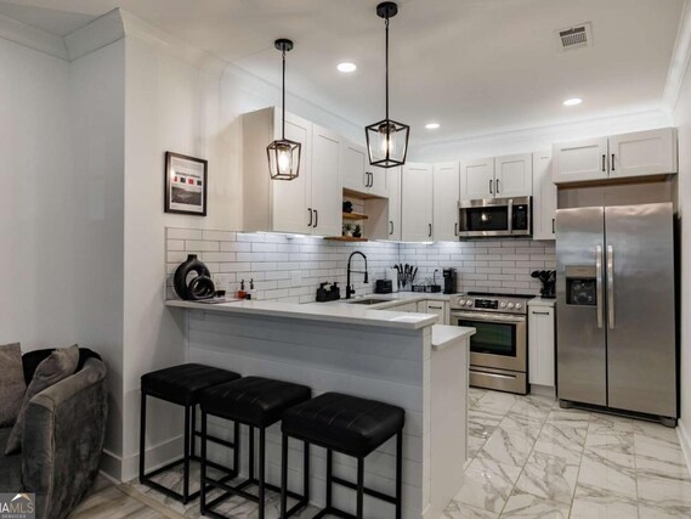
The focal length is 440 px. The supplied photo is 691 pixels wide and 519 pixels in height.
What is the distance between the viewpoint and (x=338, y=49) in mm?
3010

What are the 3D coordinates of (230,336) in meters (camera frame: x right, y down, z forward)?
(-0.74, 0.49, 2.80)

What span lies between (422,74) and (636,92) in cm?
197

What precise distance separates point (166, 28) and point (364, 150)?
216cm

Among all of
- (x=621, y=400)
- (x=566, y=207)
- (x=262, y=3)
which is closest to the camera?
(x=262, y=3)

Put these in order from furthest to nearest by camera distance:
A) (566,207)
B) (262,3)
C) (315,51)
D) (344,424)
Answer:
(566,207) > (315,51) > (262,3) > (344,424)

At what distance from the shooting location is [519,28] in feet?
8.99

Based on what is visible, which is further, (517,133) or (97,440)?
(517,133)

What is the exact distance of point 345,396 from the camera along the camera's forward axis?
218cm

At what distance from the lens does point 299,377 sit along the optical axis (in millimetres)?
2473

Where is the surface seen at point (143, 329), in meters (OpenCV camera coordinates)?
(-1.29, 0.45, 2.78)

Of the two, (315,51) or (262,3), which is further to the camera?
(315,51)

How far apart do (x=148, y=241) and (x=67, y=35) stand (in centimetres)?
145

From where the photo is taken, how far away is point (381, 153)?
96.5 inches

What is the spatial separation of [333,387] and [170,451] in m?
1.36

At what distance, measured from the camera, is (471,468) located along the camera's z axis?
9.29 feet

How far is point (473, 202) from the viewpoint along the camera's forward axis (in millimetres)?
4897

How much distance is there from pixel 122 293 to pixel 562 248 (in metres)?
3.59

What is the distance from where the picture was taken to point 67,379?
2.22 meters

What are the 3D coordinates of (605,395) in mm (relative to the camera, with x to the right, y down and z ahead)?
(2265, 1186, 3790)

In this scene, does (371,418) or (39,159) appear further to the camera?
(39,159)

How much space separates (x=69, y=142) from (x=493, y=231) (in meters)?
3.98

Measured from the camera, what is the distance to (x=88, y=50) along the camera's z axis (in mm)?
2844
